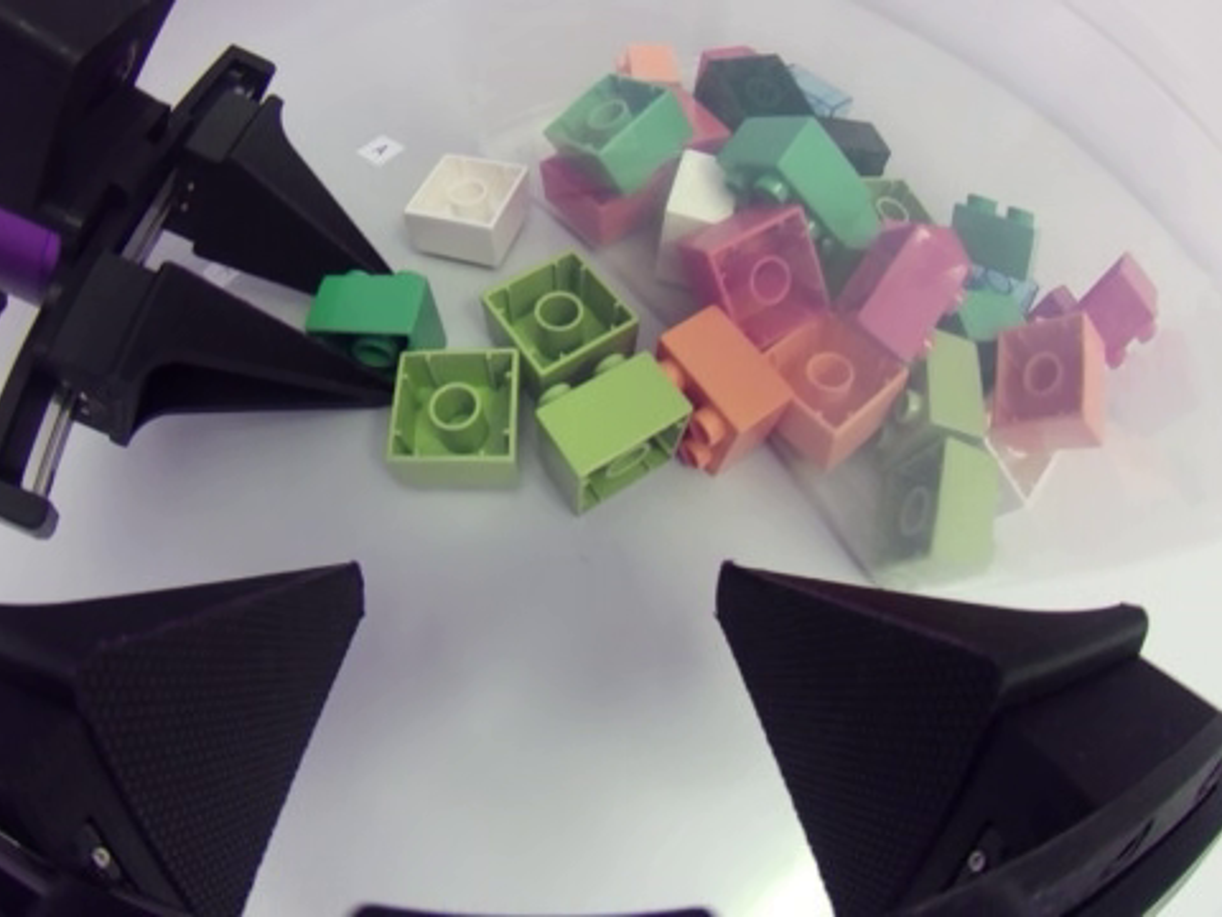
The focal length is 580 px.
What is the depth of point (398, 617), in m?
0.142
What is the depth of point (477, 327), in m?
0.179
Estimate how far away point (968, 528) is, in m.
0.098
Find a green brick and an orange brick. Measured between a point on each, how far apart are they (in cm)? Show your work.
Green brick: pixel (454, 416), depth ≈ 15.2 cm
Orange brick: pixel (843, 393), depth ≈ 12.0 cm
Offset in the image plane ≈ 9.2 cm
Depth offset = 15.2 - 12.0 = 3.2 cm
Total distance = sqrt(offset in the image plane^2 + depth offset^2) = sqrt(9.2^2 + 3.2^2) = 9.7 cm
